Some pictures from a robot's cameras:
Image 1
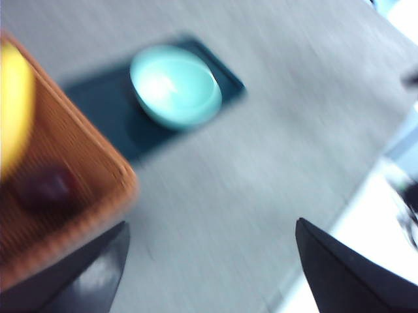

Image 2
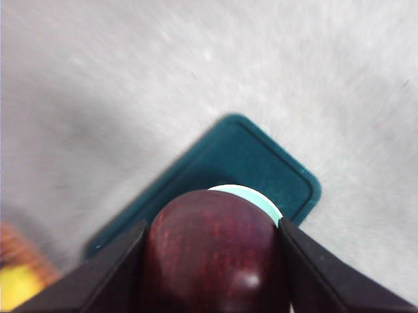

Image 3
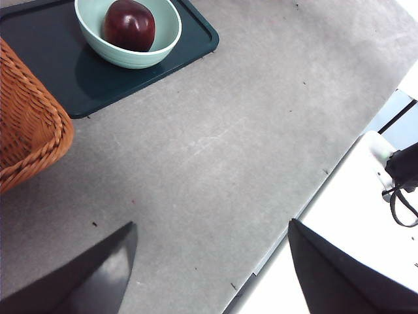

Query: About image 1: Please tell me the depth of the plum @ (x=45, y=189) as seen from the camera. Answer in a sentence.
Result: From the look of it, the plum @ (x=45, y=189) is 29.7 centimetres from the camera.
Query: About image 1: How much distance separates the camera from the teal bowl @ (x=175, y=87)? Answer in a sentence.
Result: The scene depth at the teal bowl @ (x=175, y=87) is 47.4 centimetres.
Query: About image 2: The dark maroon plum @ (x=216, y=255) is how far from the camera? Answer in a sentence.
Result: In camera coordinates, the dark maroon plum @ (x=216, y=255) has a depth of 8.8 centimetres.
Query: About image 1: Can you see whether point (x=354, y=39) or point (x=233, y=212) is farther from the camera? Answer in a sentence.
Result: When point (x=354, y=39) and point (x=233, y=212) are compared by camera distance, the farther is point (x=354, y=39).
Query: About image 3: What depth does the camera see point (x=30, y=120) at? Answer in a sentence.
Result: The distance between the lens and point (x=30, y=120) is 27.8 centimetres.
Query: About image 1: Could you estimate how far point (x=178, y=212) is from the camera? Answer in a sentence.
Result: Seen from the camera, point (x=178, y=212) lies at a depth of 38.9 centimetres.
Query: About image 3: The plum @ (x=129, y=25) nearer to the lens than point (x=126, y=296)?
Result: No
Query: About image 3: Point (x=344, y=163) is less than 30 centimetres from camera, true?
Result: No
